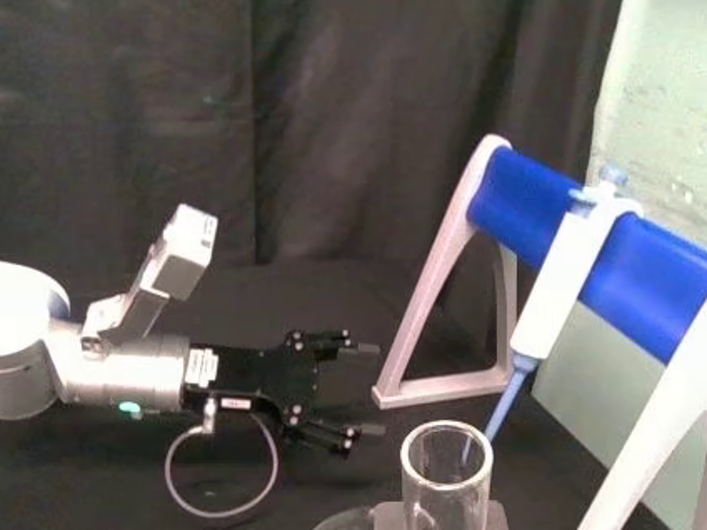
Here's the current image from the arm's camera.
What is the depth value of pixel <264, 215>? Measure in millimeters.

919 millimeters

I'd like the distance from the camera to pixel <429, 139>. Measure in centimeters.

93.2 centimeters

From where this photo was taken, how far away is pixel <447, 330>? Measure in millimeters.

817 millimeters

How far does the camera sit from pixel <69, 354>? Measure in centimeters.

44.7 centimeters

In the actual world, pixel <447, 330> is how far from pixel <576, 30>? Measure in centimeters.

44.2 centimeters

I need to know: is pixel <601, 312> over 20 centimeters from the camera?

Yes

